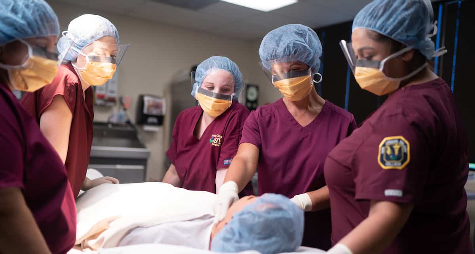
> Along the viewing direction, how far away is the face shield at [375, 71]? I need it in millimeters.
around 1338 mm
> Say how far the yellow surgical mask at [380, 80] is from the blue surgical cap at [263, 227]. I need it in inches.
around 18.1 in
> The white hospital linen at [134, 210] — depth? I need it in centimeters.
around 163.9 cm
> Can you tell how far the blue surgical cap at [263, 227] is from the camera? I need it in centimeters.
around 133.0 cm
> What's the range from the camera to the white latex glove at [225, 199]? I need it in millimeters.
around 1573 mm
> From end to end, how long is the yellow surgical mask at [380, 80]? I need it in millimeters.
around 176 mm
